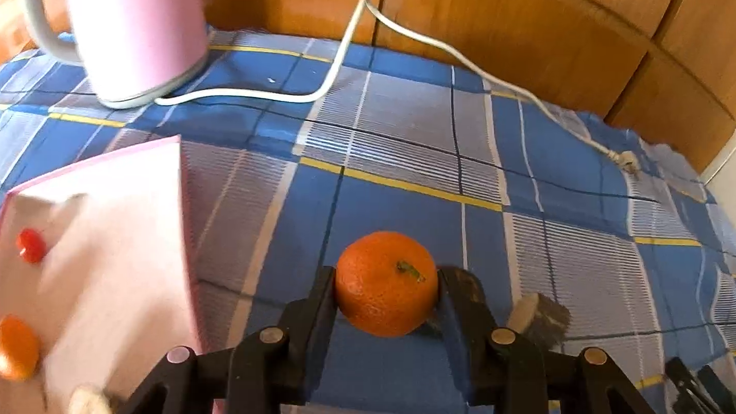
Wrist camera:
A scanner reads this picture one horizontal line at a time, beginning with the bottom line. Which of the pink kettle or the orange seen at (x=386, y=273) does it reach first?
the orange
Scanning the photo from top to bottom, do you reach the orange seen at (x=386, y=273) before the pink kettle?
no
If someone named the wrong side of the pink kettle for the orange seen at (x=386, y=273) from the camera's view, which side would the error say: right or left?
left
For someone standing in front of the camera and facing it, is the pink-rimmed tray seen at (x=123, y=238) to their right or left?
right
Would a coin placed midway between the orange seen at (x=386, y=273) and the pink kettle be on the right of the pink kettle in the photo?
yes
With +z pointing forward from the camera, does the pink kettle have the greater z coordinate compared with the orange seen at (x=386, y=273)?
yes
